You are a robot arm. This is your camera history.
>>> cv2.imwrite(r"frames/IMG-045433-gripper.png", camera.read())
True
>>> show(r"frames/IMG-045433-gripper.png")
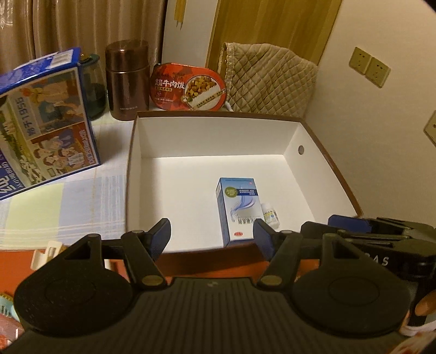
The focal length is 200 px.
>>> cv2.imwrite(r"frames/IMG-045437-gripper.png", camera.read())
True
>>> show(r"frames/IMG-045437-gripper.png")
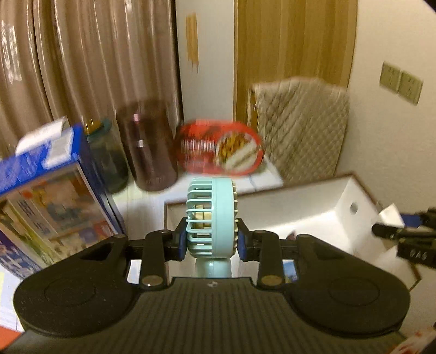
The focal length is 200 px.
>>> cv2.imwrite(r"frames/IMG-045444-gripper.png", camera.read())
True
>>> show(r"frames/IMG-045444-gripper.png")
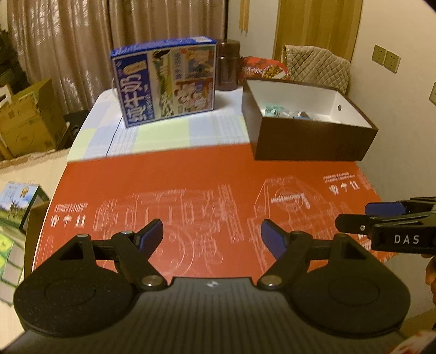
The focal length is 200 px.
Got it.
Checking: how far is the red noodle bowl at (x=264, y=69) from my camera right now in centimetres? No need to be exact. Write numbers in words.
Seventy centimetres.
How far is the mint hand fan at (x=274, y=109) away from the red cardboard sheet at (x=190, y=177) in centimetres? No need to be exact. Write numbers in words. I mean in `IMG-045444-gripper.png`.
Thirty-four centimetres.
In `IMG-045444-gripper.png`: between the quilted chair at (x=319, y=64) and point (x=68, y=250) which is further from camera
The quilted chair at (x=319, y=64).
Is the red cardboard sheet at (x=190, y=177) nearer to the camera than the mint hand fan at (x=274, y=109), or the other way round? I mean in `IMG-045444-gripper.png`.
The red cardboard sheet.
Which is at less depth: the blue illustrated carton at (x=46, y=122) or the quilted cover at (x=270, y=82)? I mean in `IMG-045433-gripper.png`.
The blue illustrated carton.
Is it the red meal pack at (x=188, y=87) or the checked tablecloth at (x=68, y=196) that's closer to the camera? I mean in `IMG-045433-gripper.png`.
The checked tablecloth.
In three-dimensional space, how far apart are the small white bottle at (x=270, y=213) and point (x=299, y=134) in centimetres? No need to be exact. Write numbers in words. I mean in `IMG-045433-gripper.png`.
Twenty centimetres.
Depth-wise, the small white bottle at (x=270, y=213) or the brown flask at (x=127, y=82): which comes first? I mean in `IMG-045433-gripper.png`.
The small white bottle.
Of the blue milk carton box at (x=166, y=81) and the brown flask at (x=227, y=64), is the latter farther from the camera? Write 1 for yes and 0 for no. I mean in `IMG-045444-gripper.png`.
1
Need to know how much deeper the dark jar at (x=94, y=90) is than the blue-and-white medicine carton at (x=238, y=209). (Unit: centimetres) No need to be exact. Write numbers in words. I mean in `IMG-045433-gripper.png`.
Ten centimetres.
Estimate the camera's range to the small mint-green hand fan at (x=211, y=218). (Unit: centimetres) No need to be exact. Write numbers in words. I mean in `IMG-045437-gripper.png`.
Thirteen centimetres.
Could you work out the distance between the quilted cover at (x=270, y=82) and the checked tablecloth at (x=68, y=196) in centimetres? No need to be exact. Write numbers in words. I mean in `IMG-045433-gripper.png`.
Sixty-seven centimetres.
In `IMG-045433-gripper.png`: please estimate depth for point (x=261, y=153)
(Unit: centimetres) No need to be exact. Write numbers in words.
Forty-seven centimetres.
